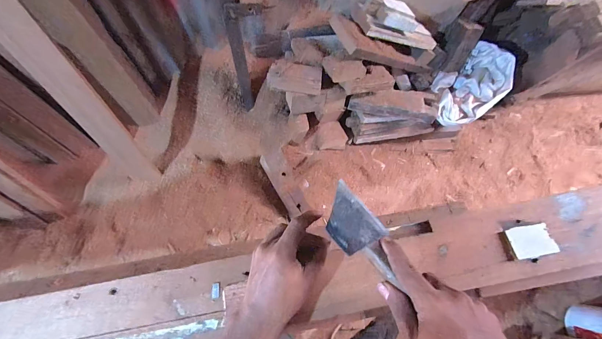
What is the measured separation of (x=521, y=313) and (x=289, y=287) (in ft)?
4.435

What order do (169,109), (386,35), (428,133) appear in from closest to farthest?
(386,35) → (169,109) → (428,133)

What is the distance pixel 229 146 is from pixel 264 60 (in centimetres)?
35.8

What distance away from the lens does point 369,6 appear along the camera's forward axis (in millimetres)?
983

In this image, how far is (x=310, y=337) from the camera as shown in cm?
118.2

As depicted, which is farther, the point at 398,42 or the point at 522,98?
the point at 522,98

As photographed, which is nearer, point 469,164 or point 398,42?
point 398,42

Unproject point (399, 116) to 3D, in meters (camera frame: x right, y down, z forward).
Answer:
(0.391, -0.213, 1.158)

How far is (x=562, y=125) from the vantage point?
1.497m

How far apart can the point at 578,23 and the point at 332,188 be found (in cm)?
98.0

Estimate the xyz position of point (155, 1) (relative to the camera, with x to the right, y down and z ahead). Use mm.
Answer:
(-423, -489, 849)

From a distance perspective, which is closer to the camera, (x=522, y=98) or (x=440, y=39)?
(x=440, y=39)

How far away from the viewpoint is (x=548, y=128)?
1509 mm

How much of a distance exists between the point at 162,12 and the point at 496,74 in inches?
50.24

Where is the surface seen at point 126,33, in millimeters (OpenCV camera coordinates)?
(-541, -423, 905)

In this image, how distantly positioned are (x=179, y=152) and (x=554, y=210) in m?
1.131

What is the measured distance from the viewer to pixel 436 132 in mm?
1413

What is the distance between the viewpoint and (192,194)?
107.1 cm

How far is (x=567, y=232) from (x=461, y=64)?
1070 millimetres

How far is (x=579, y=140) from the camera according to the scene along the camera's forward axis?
58.74 inches

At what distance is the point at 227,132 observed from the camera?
3.766 feet

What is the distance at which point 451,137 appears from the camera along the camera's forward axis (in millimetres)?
1439

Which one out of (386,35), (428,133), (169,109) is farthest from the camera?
(428,133)
